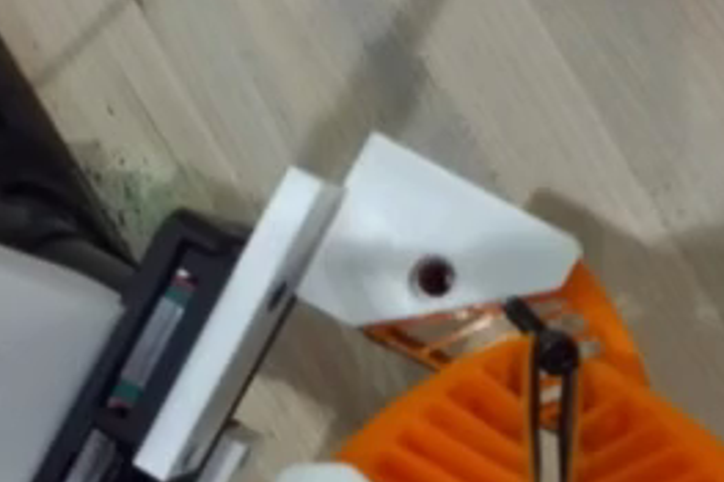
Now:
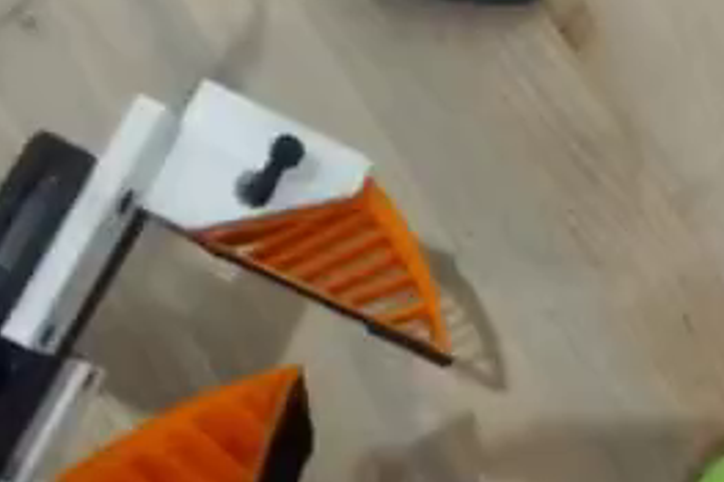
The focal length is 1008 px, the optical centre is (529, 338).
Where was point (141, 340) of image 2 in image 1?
[311, 322]
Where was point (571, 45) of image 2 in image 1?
out of view
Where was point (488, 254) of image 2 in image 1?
[703, 237]
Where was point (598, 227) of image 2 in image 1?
out of view
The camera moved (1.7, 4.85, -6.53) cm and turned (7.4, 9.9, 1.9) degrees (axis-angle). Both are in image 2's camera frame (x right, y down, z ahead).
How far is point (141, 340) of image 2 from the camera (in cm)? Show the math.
In image 1: (311, 322)
Lens distortion: small
With the camera's turn undone = (311, 322) rotated by (-7.4, -9.9, -1.9) degrees = (119, 466)
Disparity in y = 466 − 340 = 126 px
Pixels from centre = 466 − 338 = 128 px
Depth = (focal length × move down − pixels from centre × move ahead) / disparity = (1008 × 4.85 − 128 × (-6.53)) / 126 = (4888.8 − (-835.84)) / 126 = 5724.64 / 126 = 45.4 cm
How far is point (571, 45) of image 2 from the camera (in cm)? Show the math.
In image 1: out of view, so can't triangulate
Estimated depth ≈ 45.5 cm
